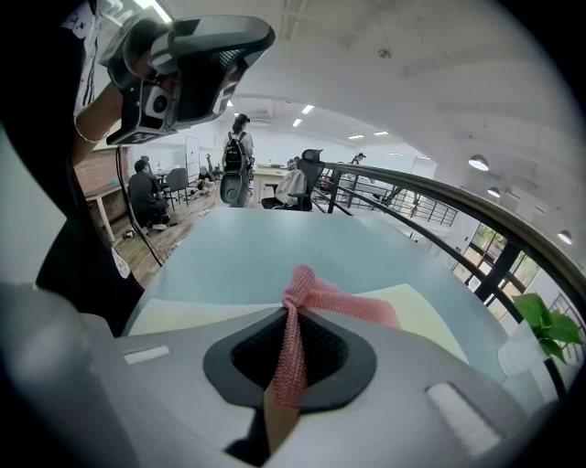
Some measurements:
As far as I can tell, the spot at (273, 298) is 7.8 inches from the camera.
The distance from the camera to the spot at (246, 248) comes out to 11.8 inches.
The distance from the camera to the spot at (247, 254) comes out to 11.1 inches.
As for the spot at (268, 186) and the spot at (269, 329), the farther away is the spot at (268, 186).
